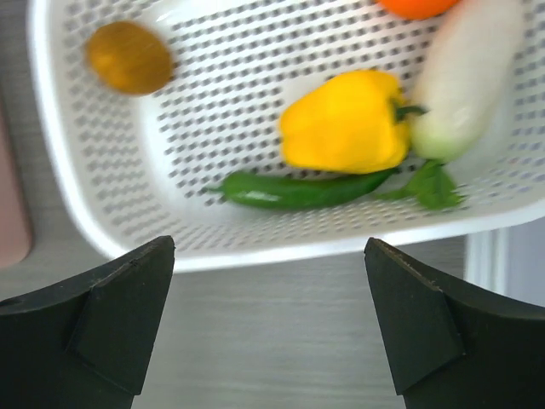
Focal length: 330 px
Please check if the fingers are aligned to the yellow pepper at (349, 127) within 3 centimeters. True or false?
false
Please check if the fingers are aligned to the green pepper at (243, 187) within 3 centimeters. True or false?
false
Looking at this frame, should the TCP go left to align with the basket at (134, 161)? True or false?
true
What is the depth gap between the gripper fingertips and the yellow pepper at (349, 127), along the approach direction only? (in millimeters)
97 millimeters
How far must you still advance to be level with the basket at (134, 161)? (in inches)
5 inches
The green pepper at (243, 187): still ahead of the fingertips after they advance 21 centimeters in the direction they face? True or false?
false
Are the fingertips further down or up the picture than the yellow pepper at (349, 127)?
down
